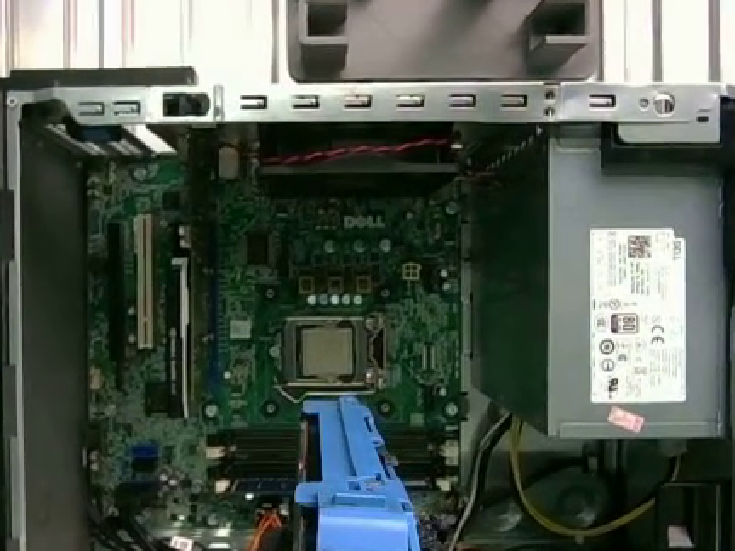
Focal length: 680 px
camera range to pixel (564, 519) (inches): 17.8
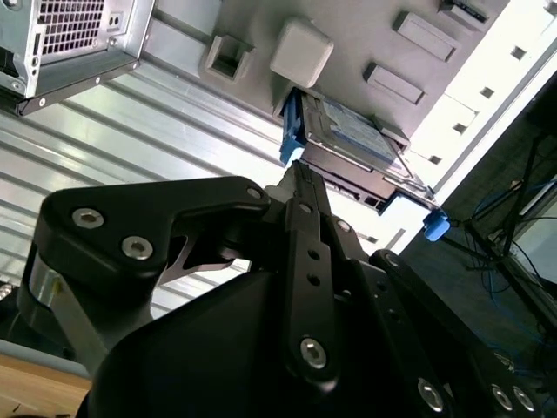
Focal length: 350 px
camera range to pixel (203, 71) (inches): 12.9
